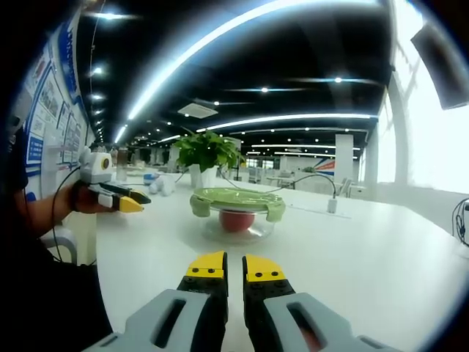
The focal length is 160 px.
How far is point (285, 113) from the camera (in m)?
4.299
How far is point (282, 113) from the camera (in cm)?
433.6
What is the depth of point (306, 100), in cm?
341.2
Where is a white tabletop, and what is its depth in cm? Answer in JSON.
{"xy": [352, 249], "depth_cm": 20.8}
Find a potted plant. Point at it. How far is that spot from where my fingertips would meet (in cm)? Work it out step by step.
Where the fingertips would meet: pixel (255, 244), depth ≈ 12.8 cm
Potted plant: pixel (209, 155), depth ≈ 74.7 cm
Forward = object depth - fingertip depth = 74.7 - 12.8 = 61.9 cm
Right of the fingertips ≈ -17.8 cm
Down from the fingertips ≈ -18.3 cm
Distance = √(forward² + right² + down²) = √(61.9² + (-17.8)² + (-18.3)²) = 67.0 cm
